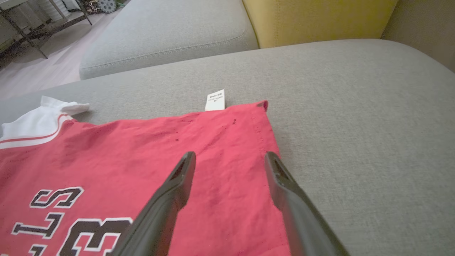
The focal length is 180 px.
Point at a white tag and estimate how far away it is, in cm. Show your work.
Pixel: (215, 100)
Opposite edges: (206, 100), (225, 99)
Apparent size = √((225 - 206)² + (100 - 99)²) = 19 px
Actual size ≈ 2.8 cm
Distance = focal length · actual size / apparent size = 180 · 2.8 / 19 = 26.5 cm
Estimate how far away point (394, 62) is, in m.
0.266
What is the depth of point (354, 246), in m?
0.136
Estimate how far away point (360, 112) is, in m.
0.206
